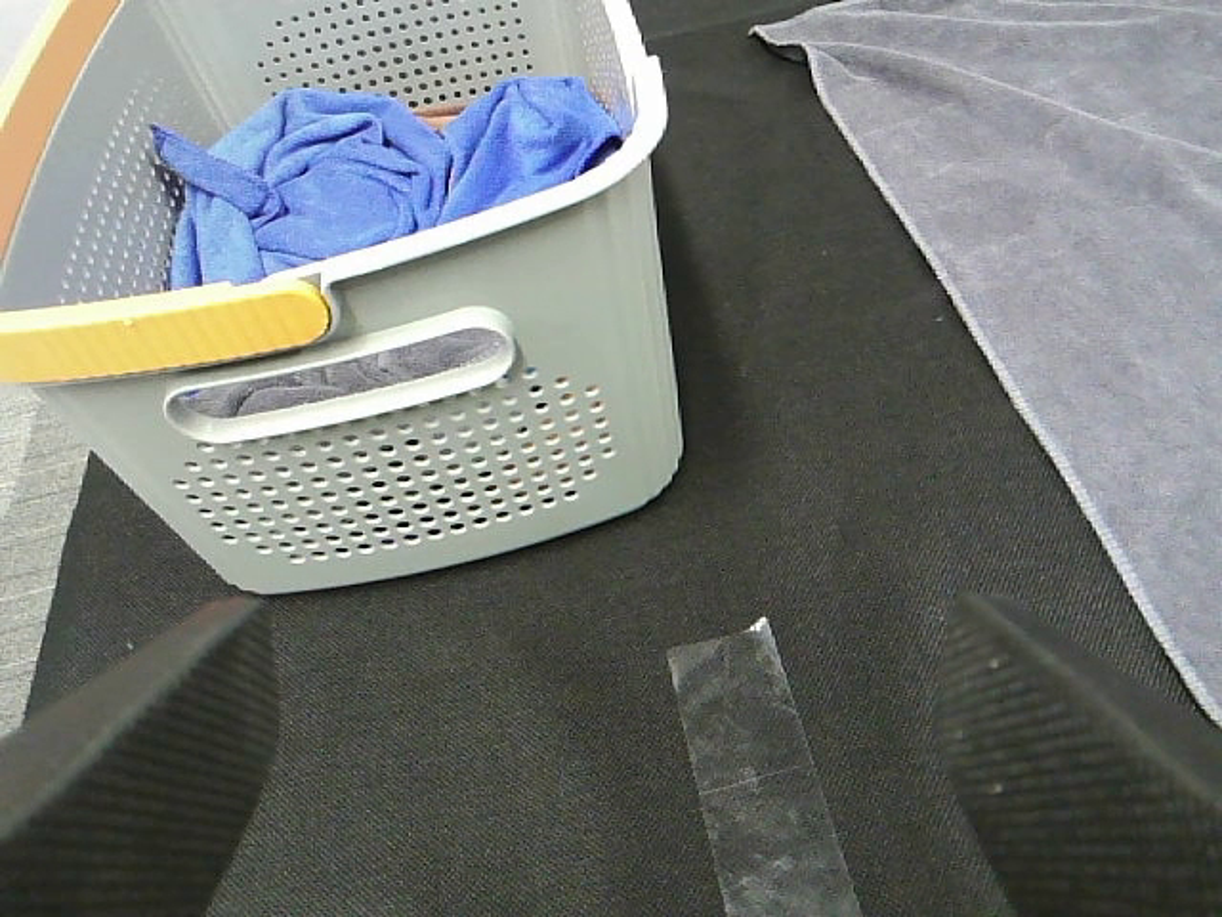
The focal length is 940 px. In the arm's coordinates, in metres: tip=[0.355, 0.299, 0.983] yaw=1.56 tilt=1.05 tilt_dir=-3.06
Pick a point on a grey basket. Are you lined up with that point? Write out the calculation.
Grey basket: at (442, 440)
Where the gripper would land, going straight down: below the picture
Error right in the picture ≈ -0.089 m
Error up in the picture ≈ 0.176 m
Picture right, in the arm's axes = (cos(yaw), sin(yaw)) = (cos(1.56), sin(1.56)) = (0.011, 1.000)
Picture up, in the arm's axes = (-sin(yaw), cos(yaw)) = (-1.000, 0.011)
Move = error right * picture right + error up * picture up = -0.089 * (0.011, 1.000) + 0.176 * (-1.000, 0.011) = (-0.177, -0.087) m
Target = tip + move = (0.355, 0.299) + (-0.177, -0.087) = (0.178, 0.212) m
Length of the move = sqrt((-0.177)^2 + (-0.087)^2) = 0.197 m
Lined up (within 0.02 m)? 0.197 >= 0.02, so no
